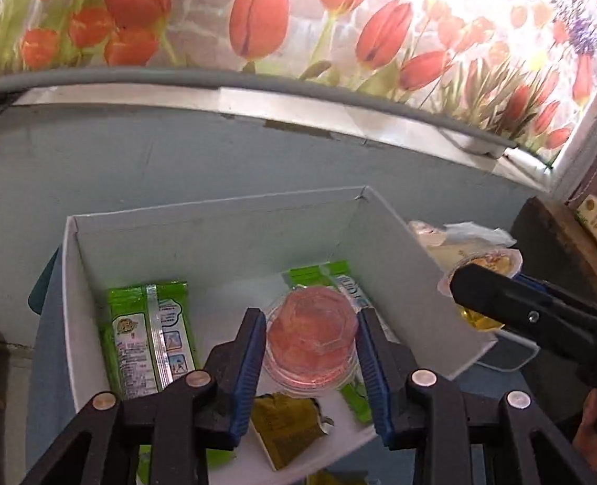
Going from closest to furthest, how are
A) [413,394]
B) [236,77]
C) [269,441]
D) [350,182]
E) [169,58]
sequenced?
1. [413,394]
2. [269,441]
3. [169,58]
4. [236,77]
5. [350,182]

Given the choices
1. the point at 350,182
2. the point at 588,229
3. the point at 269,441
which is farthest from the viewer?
the point at 588,229

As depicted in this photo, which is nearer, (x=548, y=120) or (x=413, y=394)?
(x=413, y=394)

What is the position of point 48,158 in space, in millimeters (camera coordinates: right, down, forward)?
(-326, -105, 314)

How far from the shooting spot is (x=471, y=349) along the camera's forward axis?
24.3 cm

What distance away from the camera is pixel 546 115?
48.8 cm

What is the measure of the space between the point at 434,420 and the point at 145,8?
35.1 centimetres

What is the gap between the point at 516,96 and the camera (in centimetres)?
42.4

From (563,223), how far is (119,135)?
0.819 meters

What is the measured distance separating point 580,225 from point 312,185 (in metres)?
0.693

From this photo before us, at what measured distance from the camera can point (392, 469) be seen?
237 mm

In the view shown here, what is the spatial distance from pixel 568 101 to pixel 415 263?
1.971ft

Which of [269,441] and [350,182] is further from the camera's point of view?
[350,182]

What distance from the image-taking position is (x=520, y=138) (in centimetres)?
52.0

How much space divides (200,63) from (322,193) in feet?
0.605

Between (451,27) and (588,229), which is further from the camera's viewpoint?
(588,229)

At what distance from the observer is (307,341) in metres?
0.116

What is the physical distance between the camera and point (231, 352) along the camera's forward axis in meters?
0.100

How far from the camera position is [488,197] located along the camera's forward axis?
1.824ft

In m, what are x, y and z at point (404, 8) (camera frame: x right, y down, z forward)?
(0.118, -0.266, 0.280)

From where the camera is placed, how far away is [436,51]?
33.4 cm

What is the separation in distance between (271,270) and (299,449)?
0.190 metres

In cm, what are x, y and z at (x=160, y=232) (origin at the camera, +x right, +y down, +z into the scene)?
(-11.1, -0.7, 24.2)
